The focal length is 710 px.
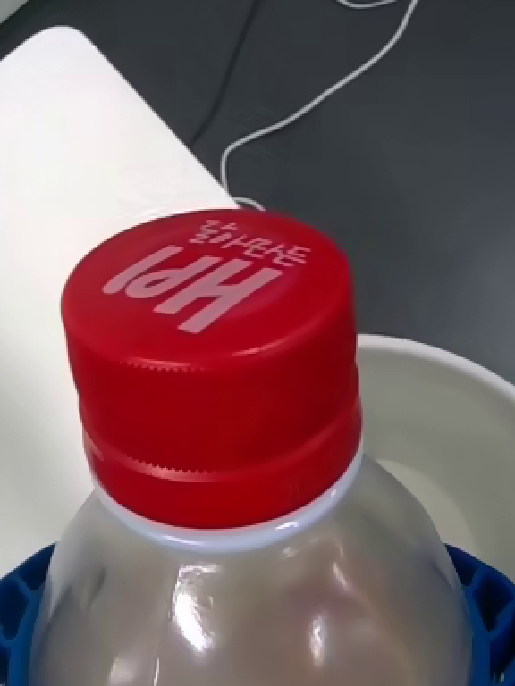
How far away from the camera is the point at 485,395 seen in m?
0.29

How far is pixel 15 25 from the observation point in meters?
1.68

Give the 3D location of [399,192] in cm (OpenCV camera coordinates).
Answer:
(27.4, -29.2, 135.9)

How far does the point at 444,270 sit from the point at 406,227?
0.365 ft

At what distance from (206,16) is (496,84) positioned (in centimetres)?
65.8

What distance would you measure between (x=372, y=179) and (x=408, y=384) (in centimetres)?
112.4

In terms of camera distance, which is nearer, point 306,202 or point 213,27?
point 306,202

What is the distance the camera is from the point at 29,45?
0.67 metres

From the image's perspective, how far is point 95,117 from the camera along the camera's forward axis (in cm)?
63.3

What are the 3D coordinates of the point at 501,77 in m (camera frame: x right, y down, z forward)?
(0.486, -0.529, 1.391)

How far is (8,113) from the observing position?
0.65 m

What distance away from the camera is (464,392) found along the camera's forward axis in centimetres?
29.9

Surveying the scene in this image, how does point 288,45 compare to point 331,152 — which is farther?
point 288,45

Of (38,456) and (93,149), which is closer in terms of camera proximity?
(38,456)

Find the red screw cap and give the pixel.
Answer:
(210, 370)

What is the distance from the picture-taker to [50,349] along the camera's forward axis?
57.8cm

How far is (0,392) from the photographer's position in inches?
22.65

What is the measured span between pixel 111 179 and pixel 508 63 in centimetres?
109.1
